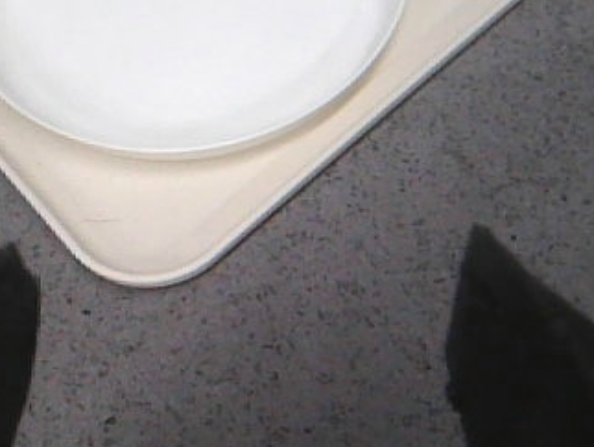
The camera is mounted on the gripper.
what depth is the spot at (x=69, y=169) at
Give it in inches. That's 13.1 inches.
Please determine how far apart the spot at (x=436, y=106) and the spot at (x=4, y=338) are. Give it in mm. Roughly 260 millimetres.
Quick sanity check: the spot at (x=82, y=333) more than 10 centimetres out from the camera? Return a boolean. True
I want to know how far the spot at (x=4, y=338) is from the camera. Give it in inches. Depth: 4.2 inches.
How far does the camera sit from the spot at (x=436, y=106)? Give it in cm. That's 34.4 centimetres.
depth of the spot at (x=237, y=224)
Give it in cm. Around 31.7 centimetres.
